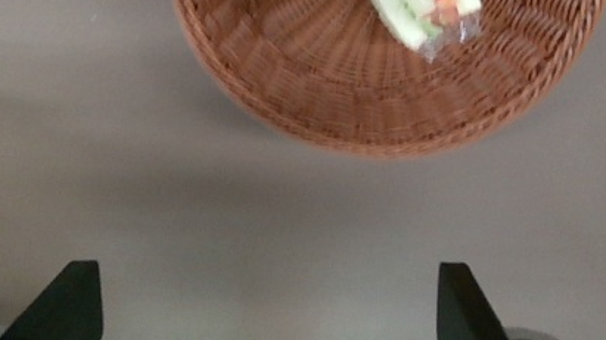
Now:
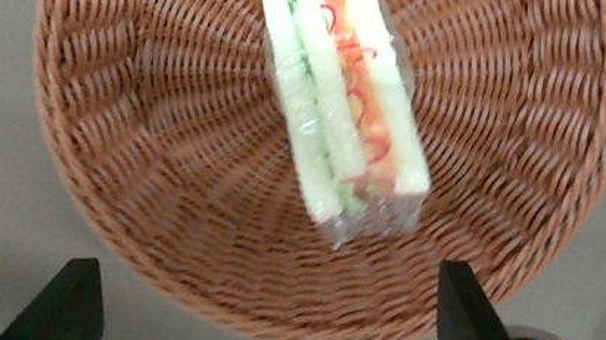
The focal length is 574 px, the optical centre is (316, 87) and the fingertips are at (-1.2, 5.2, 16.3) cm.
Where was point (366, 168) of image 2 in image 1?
[435, 4]
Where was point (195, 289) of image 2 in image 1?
[338, 137]
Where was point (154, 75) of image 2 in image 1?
out of view
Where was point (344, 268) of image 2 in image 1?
[439, 93]
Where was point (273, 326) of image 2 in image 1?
[401, 145]
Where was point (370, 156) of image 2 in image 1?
out of view
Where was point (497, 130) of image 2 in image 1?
out of view
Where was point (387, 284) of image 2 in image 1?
[473, 93]
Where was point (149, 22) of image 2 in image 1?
out of view
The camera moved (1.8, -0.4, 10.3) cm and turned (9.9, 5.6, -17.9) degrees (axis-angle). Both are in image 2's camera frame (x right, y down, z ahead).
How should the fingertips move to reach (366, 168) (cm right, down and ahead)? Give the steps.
Same point in image 1: (435, 4)
Lens distortion: small
Corrected for the turn = (435, 4) rotated by (-9.9, -5.6, 17.9) degrees = (382, 134)
Disparity in y = 134 - 168 = -34 px
Pixels from centre = 134 - 87 = 47 px
Depth = (focal length * move down - pixels from centre * move ahead) / disparity = (574 * (-0.4) - 47 * 10.3) / (-34) = (-229.6 - 484.1) / (-34) = -713.7 / (-34) = 21.0 cm
Right of the camera = (x - centre x) * depth / focal length = (366 - 316) * 21.0 / 574 = 1.8 cm
Down from the camera = (y - centre y) * depth / focal length = (168 - 87) * 21.0 / 574 = 3.0 cm
Offset = (right, down, depth) - fingertips = (1.8, 3.0, 21.0) - (-1.2, 5.2, 16.3) = (3.0, -2.2, 4.7) cm
Would closing now pinch that exact spot? no
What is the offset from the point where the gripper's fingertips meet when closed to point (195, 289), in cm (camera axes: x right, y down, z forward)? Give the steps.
Same point in image 1: (338, 137)
Lens distortion: small
Corrected for the turn = (338, 137) rotated by (-9.9, -5.6, 17.9) degrees = (250, 234)
Disparity in x = 250 - 195 = 55 px
Pixels from centre = 250 - 316 = -66 px
Depth = (focal length * move right - pixels from centre * move ahead) / disparity = (574 * 1.8 - (-66) * 10.3) / 55 = (1033.2 - (-679.8)) / 55 = 1713 / 55 = 31.1 cm
Right of the camera = (x - centre x) * depth / focal length = (195 - 316) * 31.1 / 574 = -6.6 cm
Down from the camera = (y - centre y) * depth / focal length = (289 - 87) * 31.1 / 574 = 10.9 cm
Offset = (right, down, depth) - fingertips = (-6.6, 10.9, 31.1) - (-1.2, 5.2, 16.3) = (-5.4, 5.7, 14.8) cm
Would closing now pinch that exact spot? no
